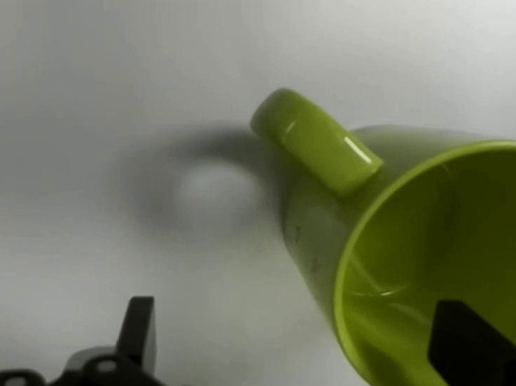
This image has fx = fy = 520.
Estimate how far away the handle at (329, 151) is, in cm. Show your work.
True size ≈ 4.5 cm
Opposite edges: (264, 101), (367, 181)
Size in pixels = sqrt((367 - 264)^2 + (181 - 101)^2) = 130 px
Depth = focal length * true size / size in pixels = 520 * 4.5 / 130 = 18.0 cm
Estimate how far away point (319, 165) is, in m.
0.167
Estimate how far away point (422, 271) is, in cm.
23.9
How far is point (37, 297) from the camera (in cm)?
24.8
